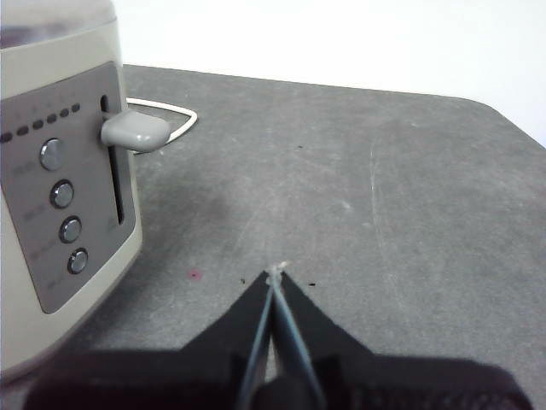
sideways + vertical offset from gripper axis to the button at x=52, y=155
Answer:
It's 0.10 m to the left and 0.03 m up in the gripper's frame.
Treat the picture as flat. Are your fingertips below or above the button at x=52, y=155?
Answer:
The fingertips appear below the button at x=52, y=155 in the picture.
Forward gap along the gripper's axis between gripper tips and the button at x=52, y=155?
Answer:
Roughly 0.05 m ahead of the tips.
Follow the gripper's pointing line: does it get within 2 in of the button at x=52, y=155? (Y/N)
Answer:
N
